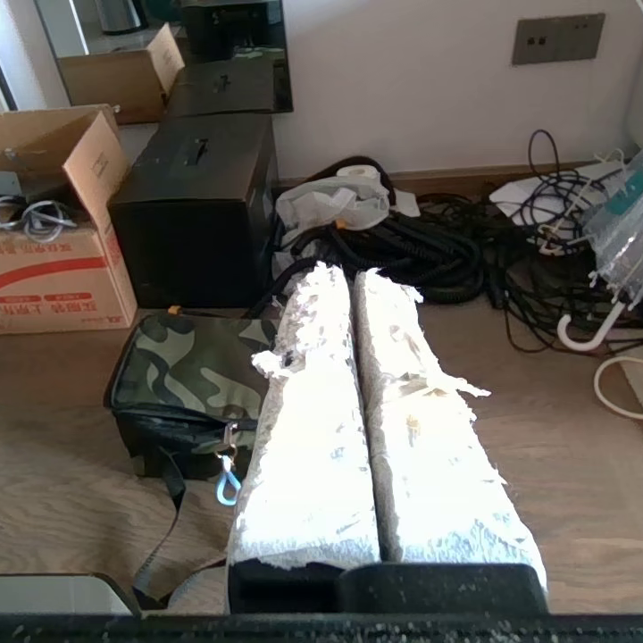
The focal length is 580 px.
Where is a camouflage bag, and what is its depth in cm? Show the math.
Position in the image: (187, 387)
Edges: (182, 475), (194, 316)
Apparent size = √((194 - 182)² + (475 - 316)²) = 159 px
True size ≈ 23.7 cm
Distance from the camera = focal length × true size / apparent size = 580 × 23.7 / 159 = 86.5 cm
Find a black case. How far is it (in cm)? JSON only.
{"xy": [192, 204], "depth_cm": 102.3}
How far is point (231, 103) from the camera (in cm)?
133.0
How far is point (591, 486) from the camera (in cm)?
82.8
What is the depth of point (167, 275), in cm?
114.5
